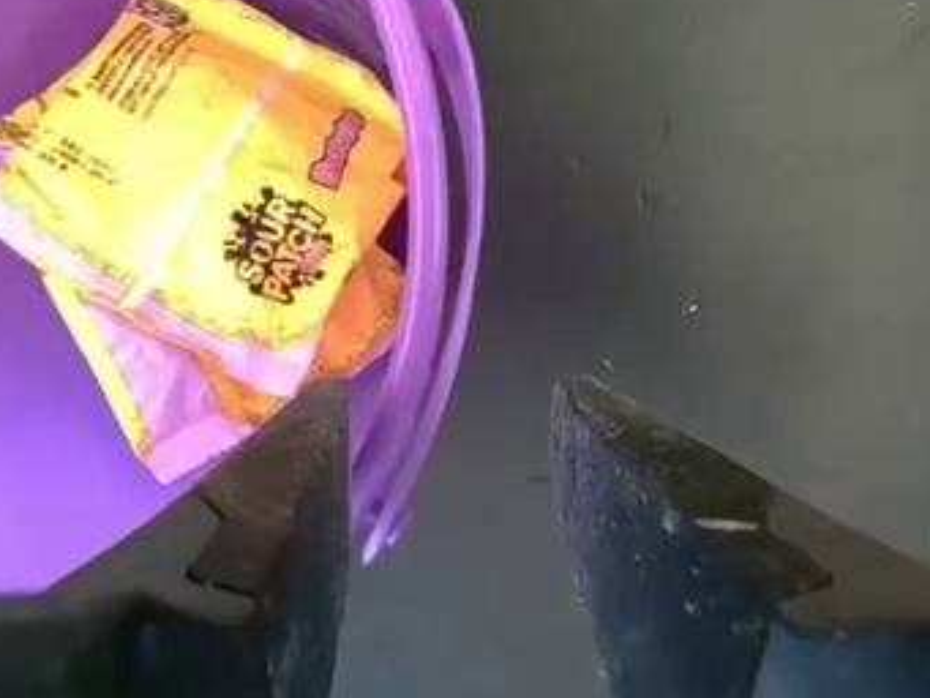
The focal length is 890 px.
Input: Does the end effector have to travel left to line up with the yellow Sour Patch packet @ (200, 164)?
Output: Yes.
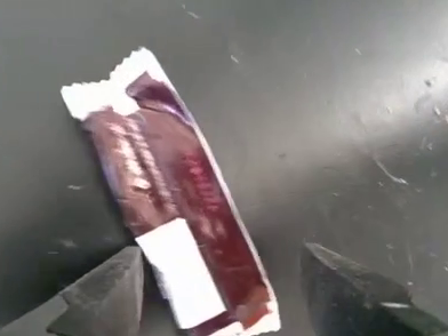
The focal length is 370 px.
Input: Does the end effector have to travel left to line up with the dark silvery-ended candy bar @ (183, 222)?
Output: Yes.
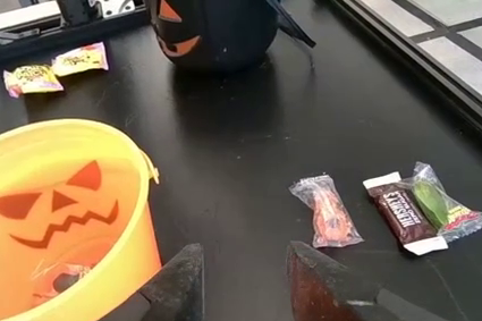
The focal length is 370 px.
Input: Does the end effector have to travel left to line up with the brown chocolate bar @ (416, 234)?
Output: No.
